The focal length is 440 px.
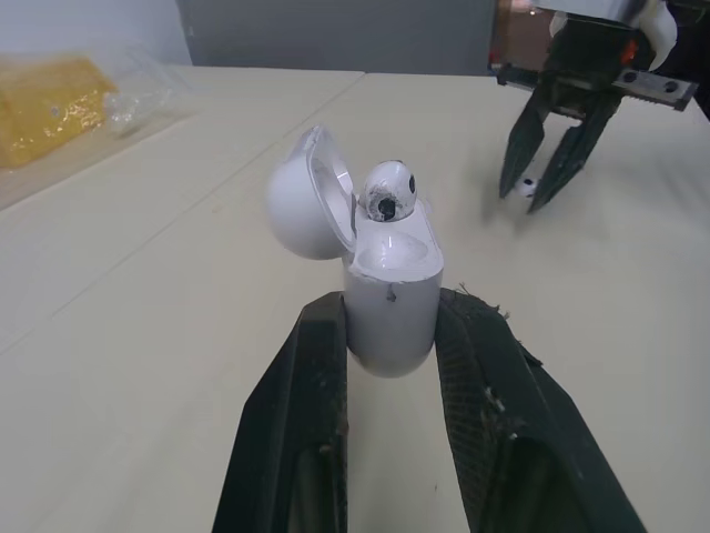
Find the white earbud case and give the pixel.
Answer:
(388, 292)

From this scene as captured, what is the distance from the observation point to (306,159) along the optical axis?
0.081 metres

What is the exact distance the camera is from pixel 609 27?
217 mm

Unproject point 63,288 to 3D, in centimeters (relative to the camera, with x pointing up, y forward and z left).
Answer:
(-1.3, 26.7, 18.1)

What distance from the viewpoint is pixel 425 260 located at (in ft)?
0.271

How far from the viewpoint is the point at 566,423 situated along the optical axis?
0.062 metres

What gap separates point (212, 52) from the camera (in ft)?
2.701

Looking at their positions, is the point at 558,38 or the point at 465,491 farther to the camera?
the point at 558,38

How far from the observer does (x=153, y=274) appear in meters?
0.271

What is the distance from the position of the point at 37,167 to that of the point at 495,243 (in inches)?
17.03

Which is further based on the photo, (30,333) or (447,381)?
(30,333)

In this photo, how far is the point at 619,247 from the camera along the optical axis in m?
0.261

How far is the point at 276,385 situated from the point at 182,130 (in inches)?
18.73

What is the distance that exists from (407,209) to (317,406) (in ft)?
0.147

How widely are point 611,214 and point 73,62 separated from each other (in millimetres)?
543

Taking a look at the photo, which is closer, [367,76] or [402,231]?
[402,231]

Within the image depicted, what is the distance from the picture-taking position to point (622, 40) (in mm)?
217

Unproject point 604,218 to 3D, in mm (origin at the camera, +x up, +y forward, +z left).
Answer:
(32, 286, -164)
